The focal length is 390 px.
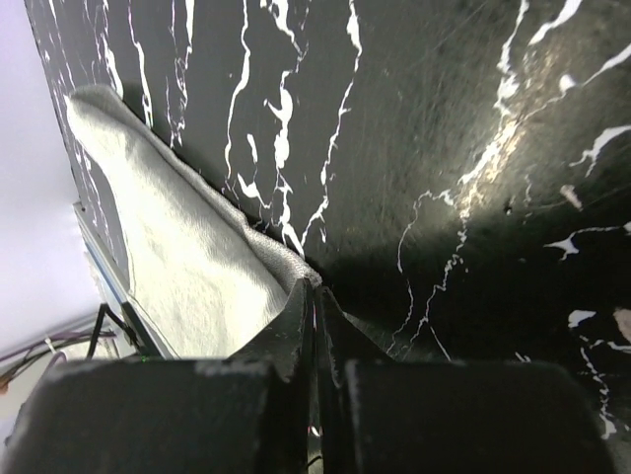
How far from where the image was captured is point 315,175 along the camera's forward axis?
0.432ft

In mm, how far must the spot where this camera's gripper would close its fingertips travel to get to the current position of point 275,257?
27

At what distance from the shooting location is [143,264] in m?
0.356

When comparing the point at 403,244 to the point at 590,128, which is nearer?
the point at 590,128

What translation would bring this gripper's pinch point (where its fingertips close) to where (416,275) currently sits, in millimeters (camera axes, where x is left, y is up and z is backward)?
(-30, 10, 37)

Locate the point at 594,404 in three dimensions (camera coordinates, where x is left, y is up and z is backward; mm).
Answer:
(-61, -36, -85)

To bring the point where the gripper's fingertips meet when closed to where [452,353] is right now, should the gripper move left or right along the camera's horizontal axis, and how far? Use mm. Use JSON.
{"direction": "right", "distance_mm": 40}

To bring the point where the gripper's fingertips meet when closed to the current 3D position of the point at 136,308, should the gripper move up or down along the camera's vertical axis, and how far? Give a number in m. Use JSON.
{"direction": "down", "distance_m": 0.065}

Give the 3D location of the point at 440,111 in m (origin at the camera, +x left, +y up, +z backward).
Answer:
(-0.028, 0.030, -0.089)

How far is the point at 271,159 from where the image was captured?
0.148m

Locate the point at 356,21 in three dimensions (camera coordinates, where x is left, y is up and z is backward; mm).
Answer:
(-9, 56, -98)

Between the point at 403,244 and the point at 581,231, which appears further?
the point at 403,244

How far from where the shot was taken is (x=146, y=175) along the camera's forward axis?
22.0cm

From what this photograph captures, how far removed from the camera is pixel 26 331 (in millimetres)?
710

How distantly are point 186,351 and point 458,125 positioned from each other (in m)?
0.311

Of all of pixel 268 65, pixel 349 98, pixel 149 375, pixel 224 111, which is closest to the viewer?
pixel 149 375

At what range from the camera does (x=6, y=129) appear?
492mm

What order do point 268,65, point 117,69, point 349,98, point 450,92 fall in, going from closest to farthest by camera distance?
point 450,92 < point 349,98 < point 268,65 < point 117,69

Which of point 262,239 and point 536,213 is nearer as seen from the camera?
point 536,213

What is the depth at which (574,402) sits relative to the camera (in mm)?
32

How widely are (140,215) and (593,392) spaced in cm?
28.7

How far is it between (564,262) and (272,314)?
0.113 metres

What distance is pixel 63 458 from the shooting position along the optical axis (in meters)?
0.029

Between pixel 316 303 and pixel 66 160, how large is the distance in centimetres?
59.8

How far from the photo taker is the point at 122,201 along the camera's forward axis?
31.8 centimetres

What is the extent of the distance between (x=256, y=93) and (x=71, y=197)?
0.606 m

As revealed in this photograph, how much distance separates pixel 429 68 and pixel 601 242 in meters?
0.051
